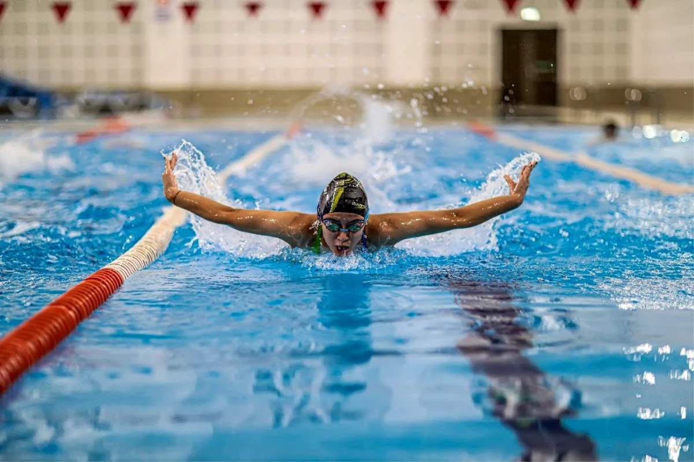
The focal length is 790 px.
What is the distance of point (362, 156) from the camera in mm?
8695

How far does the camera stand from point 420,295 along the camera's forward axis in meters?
3.28

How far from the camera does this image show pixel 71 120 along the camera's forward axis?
14.3 meters

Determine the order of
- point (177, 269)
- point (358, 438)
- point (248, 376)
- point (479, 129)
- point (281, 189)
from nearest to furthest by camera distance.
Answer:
point (358, 438)
point (248, 376)
point (177, 269)
point (281, 189)
point (479, 129)

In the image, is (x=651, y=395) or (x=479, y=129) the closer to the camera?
(x=651, y=395)

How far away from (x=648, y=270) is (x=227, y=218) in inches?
78.5

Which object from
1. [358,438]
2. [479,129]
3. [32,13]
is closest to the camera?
[358,438]

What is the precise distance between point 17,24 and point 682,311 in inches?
643

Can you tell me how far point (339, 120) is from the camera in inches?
598

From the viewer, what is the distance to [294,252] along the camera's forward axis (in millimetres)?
3904

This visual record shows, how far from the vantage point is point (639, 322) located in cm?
285

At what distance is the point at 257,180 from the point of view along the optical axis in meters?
7.62

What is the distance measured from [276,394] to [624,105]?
16.5 meters

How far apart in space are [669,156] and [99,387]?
864 centimetres

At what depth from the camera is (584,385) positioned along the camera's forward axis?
2227mm

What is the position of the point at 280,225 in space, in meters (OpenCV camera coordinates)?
(-0.31, -0.03, 3.73)

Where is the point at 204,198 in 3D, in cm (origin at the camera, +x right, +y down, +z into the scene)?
(-67, -15, 372)

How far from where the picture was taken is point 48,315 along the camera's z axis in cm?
269

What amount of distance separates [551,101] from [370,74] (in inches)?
161

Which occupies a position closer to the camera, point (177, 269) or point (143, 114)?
point (177, 269)

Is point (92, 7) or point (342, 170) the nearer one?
point (342, 170)

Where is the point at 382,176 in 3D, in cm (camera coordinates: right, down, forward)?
(34, -53, 762)

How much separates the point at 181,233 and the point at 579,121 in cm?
1066
